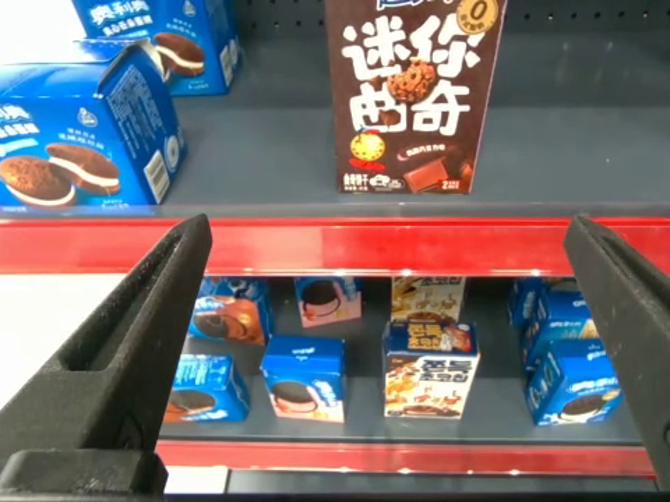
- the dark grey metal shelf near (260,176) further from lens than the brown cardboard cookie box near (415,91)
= Yep.
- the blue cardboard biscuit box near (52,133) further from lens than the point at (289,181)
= Nope.
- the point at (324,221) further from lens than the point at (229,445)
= Nope.
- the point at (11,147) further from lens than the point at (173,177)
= Nope.
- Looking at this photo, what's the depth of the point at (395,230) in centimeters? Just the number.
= 29.5
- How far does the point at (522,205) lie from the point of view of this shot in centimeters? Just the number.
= 29.6
